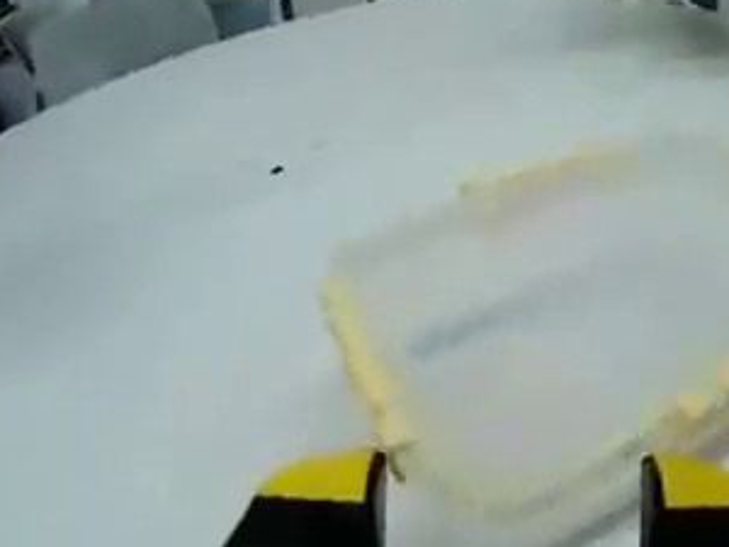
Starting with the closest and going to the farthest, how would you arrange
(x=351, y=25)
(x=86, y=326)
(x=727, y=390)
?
(x=727, y=390) < (x=86, y=326) < (x=351, y=25)

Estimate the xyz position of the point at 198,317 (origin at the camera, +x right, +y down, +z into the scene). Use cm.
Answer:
(-9.3, 2.5, 27.2)

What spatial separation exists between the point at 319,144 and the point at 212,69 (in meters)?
0.393

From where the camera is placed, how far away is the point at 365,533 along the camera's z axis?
0.083 meters

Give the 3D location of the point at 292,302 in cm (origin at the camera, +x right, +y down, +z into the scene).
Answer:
(-3.8, 1.5, 26.4)

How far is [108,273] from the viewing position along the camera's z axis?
1.069 feet

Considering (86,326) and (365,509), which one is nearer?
(365,509)

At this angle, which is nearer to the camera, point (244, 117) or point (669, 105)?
point (669, 105)

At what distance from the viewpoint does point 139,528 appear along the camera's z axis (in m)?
0.179

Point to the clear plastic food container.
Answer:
[586, 309]

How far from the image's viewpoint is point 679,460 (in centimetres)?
9.1

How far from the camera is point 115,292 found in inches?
12.02

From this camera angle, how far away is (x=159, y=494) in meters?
0.191

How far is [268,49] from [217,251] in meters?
0.506

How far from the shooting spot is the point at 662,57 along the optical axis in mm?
449

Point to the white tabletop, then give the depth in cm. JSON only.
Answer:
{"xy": [88, 322], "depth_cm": 29.0}

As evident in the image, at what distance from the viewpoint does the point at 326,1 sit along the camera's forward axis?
2.636 metres

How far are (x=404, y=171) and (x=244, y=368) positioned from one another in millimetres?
179

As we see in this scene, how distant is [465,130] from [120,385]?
11.76 inches
